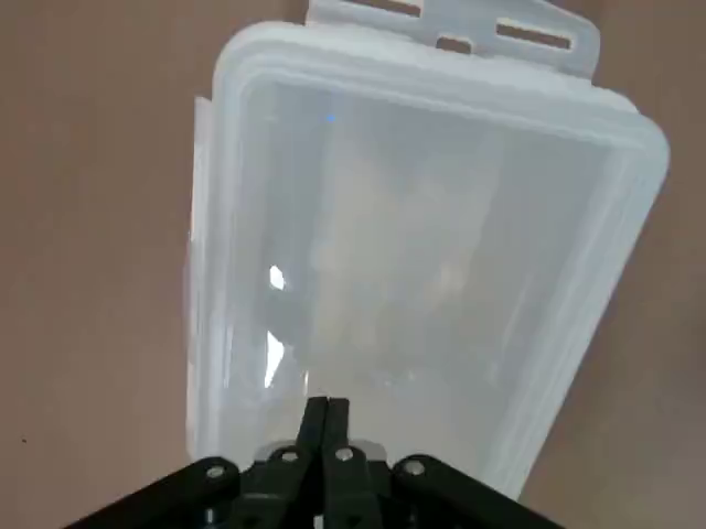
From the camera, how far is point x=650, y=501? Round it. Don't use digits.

Thirty-seven centimetres.

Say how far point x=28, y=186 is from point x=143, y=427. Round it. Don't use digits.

Twenty centimetres.

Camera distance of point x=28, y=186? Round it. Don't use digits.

Twenty-seven centimetres.

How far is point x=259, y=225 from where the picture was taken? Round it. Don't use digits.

Twenty-three centimetres.

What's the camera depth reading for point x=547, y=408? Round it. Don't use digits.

Twenty centimetres.

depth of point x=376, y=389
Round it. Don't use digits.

Thirty centimetres.

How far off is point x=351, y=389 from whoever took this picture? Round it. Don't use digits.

Thirty centimetres.

